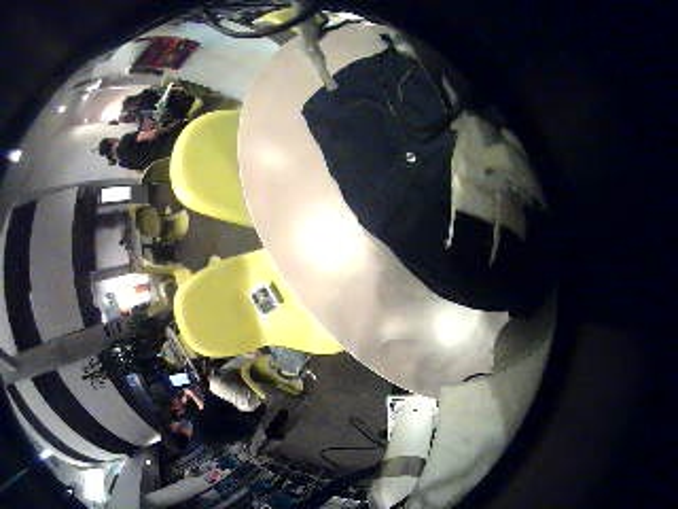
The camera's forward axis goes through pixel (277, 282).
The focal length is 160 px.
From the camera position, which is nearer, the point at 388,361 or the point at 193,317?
the point at 388,361

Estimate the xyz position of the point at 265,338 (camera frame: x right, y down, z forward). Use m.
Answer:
(-0.053, 0.297, 0.811)

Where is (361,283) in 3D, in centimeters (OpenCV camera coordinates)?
(11.6, 0.1, 20.1)

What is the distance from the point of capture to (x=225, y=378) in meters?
1.055

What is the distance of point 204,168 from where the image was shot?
382 mm

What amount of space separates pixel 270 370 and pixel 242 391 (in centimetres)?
39.3

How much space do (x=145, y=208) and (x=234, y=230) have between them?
1.420m

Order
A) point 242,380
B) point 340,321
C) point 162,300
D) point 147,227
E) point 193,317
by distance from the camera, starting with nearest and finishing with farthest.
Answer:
point 340,321
point 193,317
point 242,380
point 147,227
point 162,300

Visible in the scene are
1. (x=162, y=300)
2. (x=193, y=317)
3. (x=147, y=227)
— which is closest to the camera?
(x=193, y=317)

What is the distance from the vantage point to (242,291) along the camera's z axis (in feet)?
2.659

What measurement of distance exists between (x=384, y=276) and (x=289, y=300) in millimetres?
534

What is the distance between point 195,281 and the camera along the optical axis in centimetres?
63.6

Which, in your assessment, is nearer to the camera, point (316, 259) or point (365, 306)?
point (365, 306)

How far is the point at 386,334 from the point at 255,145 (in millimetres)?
408

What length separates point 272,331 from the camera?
2.608ft

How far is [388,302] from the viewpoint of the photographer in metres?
0.180

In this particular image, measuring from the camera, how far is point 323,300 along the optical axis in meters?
0.244

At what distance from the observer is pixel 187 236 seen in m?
2.315

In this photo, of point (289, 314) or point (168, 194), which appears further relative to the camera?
point (168, 194)

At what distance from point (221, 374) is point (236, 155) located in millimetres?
1354

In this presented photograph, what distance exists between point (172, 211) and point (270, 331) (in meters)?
3.173

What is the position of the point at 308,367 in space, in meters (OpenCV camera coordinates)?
(0.285, 0.755, 1.277)

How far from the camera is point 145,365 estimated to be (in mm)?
3284
